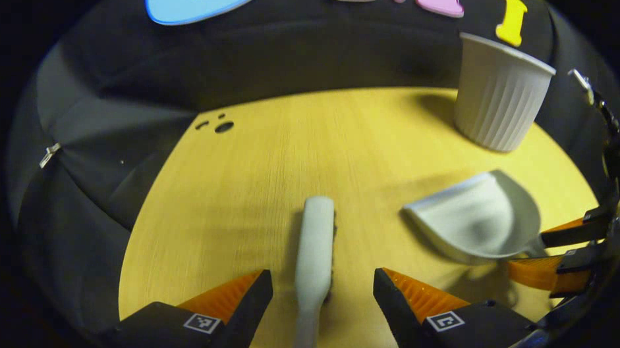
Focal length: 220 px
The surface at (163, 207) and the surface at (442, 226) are forty-six centimetres apart.
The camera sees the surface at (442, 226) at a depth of twenty-three centimetres.
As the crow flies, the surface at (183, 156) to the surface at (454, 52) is seventy-eight centimetres.
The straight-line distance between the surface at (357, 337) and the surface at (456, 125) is forty-eight centimetres.
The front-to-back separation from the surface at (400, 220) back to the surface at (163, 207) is eight centimetres.
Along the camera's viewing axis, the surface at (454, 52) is thirty-eight centimetres out.
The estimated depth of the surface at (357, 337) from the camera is fifteen centimetres.
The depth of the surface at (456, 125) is thirty-eight centimetres.
